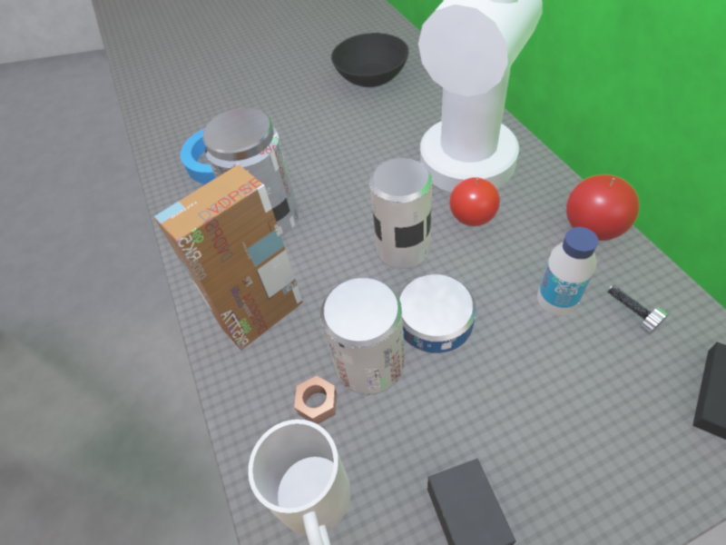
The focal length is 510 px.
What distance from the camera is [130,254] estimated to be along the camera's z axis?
5.850 feet

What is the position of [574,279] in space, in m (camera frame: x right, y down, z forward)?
(0.211, 0.007, 0.502)

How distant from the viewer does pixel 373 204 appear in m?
0.549

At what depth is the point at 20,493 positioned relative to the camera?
1.317m

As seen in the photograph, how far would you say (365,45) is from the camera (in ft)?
2.851

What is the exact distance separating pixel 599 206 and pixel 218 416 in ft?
1.540

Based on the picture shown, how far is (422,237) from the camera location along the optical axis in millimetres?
573

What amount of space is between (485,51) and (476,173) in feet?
0.548

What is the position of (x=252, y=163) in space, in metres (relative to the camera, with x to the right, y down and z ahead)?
(-0.120, -0.118, 0.551)

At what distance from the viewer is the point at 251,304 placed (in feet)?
1.733

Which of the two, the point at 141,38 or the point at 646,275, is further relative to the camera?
the point at 141,38

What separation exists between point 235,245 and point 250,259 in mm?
29

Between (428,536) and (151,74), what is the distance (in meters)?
0.886

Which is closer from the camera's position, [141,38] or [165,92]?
[165,92]

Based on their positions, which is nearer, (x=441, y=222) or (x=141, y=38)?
(x=441, y=222)

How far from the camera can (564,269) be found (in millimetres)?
500

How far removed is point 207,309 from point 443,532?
1.158 ft

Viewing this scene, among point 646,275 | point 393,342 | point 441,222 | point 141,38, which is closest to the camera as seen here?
point 393,342

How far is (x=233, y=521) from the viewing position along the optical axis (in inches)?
18.07

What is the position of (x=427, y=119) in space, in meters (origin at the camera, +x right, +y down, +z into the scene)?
(0.100, -0.235, 0.778)

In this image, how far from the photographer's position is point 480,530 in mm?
397

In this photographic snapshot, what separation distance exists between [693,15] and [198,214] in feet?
2.069

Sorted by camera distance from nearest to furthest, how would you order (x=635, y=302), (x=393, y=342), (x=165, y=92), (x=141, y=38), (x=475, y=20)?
(x=393, y=342) < (x=475, y=20) < (x=635, y=302) < (x=165, y=92) < (x=141, y=38)
